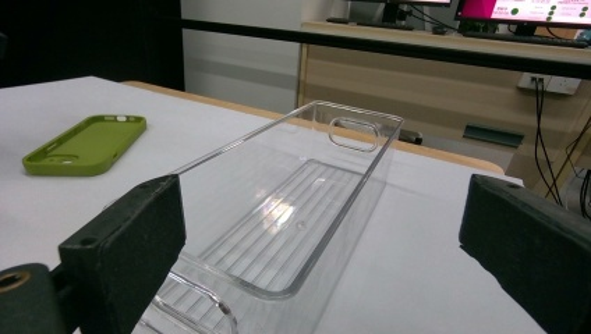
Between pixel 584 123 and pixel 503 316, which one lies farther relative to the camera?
pixel 584 123

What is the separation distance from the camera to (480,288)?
0.688 ft

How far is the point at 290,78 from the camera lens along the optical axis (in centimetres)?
157.2

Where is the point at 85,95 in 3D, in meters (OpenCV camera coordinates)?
(-0.370, -0.129, 0.534)

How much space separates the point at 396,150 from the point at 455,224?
0.164m

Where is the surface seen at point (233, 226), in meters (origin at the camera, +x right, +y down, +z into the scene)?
(-0.049, 0.048, 0.247)

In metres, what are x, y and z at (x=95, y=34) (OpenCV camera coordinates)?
(-0.900, -0.606, 1.360)

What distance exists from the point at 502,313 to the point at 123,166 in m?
0.355

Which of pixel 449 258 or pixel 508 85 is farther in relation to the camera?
pixel 508 85

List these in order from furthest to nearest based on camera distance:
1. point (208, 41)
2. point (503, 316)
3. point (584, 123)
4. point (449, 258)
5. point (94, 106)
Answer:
point (208, 41)
point (584, 123)
point (94, 106)
point (449, 258)
point (503, 316)

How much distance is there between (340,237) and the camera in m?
0.160

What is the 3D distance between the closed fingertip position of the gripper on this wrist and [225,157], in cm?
11.6

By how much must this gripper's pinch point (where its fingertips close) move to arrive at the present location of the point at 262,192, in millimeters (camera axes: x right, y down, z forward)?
(-38, 15, 168)

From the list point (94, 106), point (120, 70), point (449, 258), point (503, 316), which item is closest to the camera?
point (503, 316)

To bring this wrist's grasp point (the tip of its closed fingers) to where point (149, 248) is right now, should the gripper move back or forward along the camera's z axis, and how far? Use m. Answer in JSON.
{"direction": "back", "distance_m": 0.038}

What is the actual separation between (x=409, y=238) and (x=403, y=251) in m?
0.019

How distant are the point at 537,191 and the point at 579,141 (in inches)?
10.30

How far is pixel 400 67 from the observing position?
52.21 inches

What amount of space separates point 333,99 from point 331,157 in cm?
123.6

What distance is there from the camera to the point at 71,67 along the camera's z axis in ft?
4.331

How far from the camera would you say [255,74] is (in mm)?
1647

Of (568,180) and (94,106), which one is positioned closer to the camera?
(94,106)

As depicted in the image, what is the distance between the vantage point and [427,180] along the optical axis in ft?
1.145

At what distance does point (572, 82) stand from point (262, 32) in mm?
1149

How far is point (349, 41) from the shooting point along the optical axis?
107.3 cm

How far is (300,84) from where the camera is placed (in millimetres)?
1569

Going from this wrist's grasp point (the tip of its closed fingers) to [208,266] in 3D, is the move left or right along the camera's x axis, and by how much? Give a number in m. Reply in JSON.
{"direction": "left", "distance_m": 0.040}
